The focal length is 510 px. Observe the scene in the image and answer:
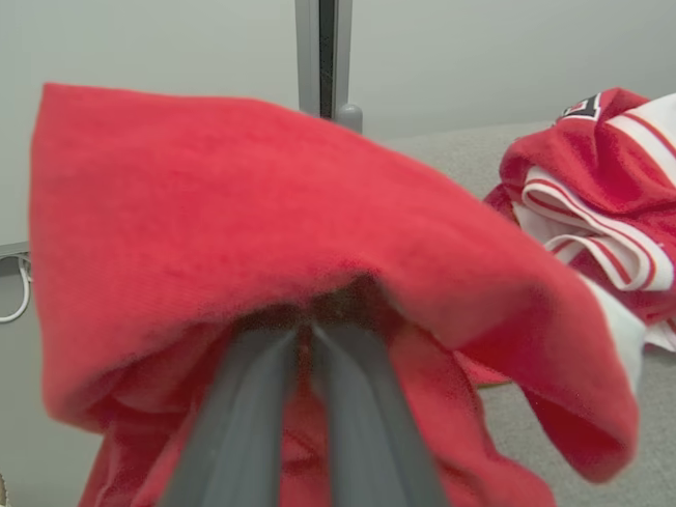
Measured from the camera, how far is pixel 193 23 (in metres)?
0.603

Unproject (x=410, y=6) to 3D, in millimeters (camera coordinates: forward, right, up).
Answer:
(656, 95, 327)

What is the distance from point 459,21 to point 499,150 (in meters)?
0.347

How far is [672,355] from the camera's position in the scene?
10.38 inches

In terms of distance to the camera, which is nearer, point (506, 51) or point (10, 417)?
point (10, 417)

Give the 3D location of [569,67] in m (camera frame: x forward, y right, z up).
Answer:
(0.777, 0.356, 0.286)

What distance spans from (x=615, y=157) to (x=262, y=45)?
0.504 meters

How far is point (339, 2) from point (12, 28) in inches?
15.58

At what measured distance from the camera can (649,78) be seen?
0.826 meters

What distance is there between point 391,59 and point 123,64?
360 mm

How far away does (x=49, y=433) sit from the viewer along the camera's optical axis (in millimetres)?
621

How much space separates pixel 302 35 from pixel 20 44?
346 mm

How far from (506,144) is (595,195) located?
196 mm

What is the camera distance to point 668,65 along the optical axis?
81.4 centimetres

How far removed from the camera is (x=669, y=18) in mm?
752

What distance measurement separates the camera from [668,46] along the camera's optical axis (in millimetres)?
788

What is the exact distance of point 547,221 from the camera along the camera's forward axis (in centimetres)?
28.6

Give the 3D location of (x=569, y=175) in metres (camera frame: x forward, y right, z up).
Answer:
(0.263, 0.118, 0.040)

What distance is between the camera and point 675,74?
2.719ft
